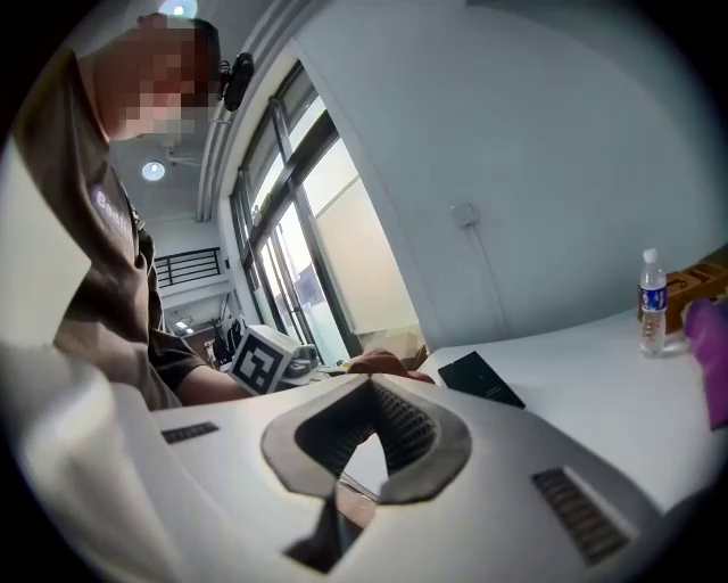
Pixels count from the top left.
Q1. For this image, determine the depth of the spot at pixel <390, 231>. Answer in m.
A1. 0.788 meters

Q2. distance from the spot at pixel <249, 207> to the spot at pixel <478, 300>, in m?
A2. 3.566 meters

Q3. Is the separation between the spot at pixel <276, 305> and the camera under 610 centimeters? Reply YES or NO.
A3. YES

